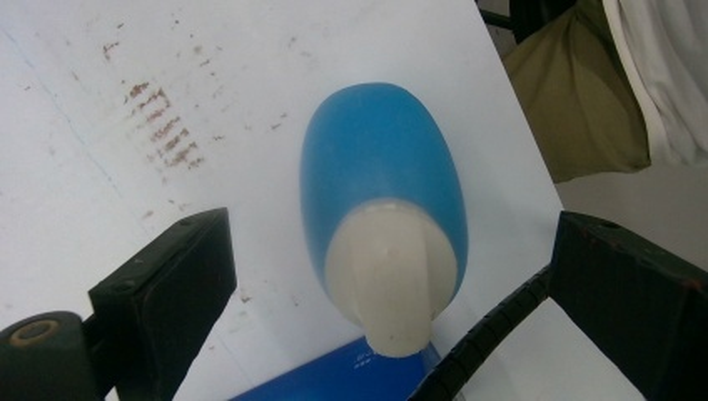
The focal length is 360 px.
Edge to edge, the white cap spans 3 centimeters.
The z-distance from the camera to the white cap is 8 centimeters.
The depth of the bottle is 9 centimeters.
